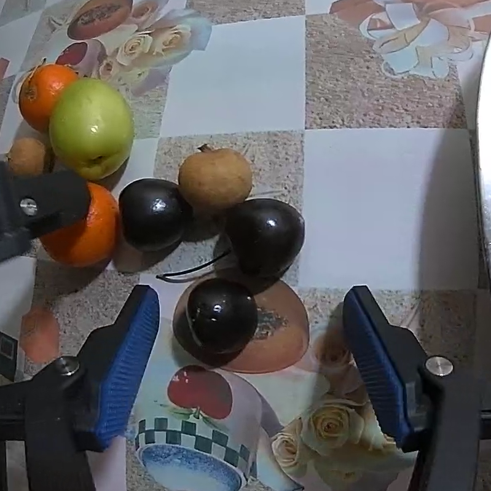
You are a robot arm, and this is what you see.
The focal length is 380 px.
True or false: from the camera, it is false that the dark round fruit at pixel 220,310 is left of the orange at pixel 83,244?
True.
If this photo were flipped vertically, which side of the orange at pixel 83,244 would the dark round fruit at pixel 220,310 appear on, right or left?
Right.
